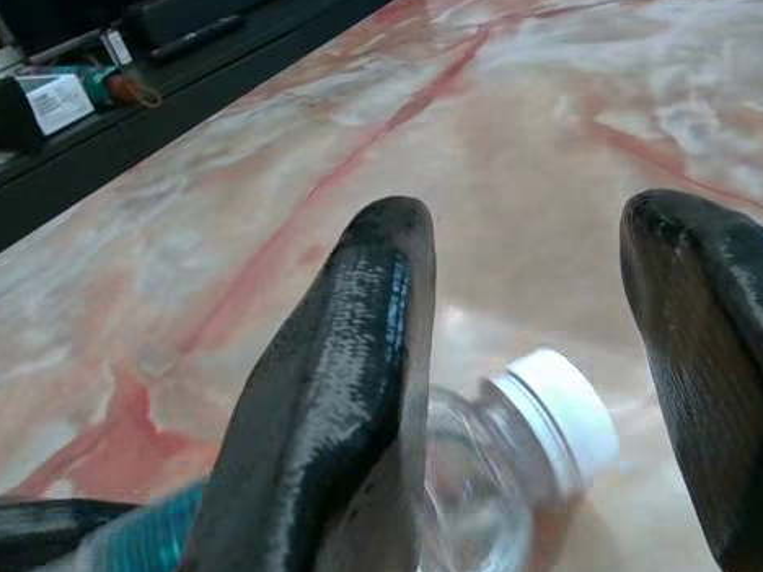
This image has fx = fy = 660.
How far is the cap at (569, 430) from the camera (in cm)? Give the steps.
Actual size ≈ 2.9 cm
Opposite edges: (522, 359), (597, 473)
Size in pixels = sqrt((597 - 522)^2 + (473 - 359)^2) = 136 px
Depth = focal length * actual size / size in pixels = 660 * 2.9 / 136 = 14.1 cm
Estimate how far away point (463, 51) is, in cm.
41.2
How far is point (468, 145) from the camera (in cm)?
30.6
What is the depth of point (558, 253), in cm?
22.7
